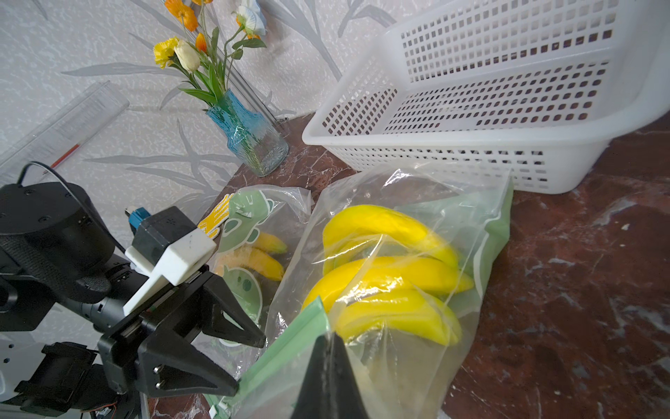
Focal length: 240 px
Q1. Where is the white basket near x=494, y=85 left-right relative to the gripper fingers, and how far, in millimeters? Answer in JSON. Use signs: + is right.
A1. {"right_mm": 234}

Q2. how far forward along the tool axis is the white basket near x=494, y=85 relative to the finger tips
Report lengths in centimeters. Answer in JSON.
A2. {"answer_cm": 31.2}

